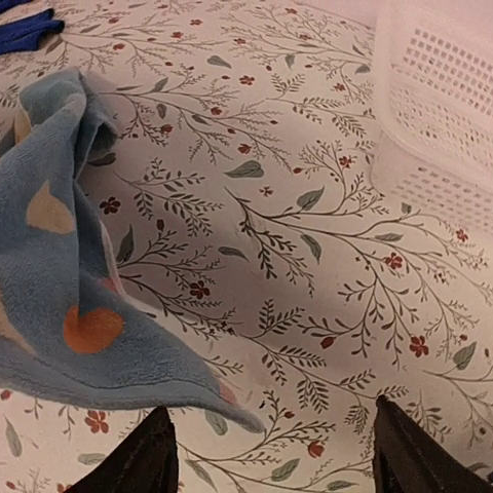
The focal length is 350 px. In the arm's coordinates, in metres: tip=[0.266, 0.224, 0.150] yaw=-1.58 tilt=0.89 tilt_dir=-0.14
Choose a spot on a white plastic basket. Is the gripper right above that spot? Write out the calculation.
White plastic basket: pixel (491, 146)
Going straight down, the gripper lands at: (242, 409)
Offset right in the picture ≈ 0.313 m
Offset up in the picture ≈ 0.277 m
Picture right, in the arm's axes = (cos(yaw), sin(yaw)) = (cos(-1.58), sin(-1.58)) = (-0.009, -1.000)
Picture up, in the arm's axes = (-sin(yaw), cos(yaw)) = (1.000, -0.009)
Move = offset right × picture right + offset up × picture up = 0.313 × (-0.009, -1.000) + 0.277 × (1.000, -0.009) = (0.274, -0.315) m
Goal = tip + move = (0.266, 0.224) + (0.274, -0.315) = (0.540, -0.091) m
Distance to move = √(0.274² + (-0.315)²) = 0.417 m
Lined up (within 0.02 m)? 0.417 ≥ 0.02, so no
